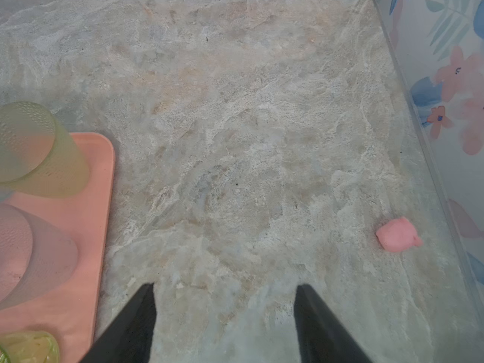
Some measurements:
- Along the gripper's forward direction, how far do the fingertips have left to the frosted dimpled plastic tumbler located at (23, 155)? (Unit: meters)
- 0.141 meters.
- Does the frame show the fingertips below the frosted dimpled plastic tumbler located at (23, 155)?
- Yes.
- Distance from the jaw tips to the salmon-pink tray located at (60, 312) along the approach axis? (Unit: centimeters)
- 10.6 centimeters.
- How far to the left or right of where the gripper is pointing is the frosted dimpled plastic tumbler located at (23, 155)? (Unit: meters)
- Left 0.178 meters.
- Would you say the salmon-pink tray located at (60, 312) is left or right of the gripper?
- Left.
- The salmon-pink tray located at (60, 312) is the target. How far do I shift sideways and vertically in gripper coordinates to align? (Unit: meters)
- Left 0.169 meters; down 0.170 meters.
